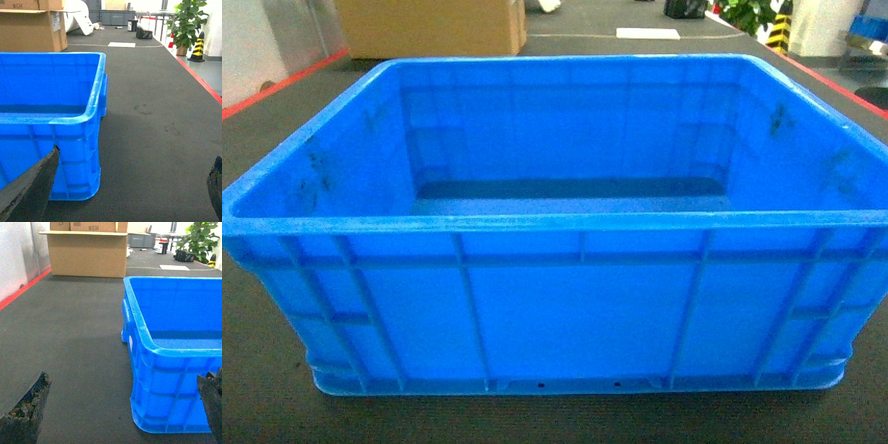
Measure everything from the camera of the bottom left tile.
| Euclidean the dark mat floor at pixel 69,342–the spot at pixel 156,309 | 0.26 metres. |
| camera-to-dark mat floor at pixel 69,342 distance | 0.53 metres. |
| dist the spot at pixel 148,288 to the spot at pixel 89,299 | 0.38 metres. |
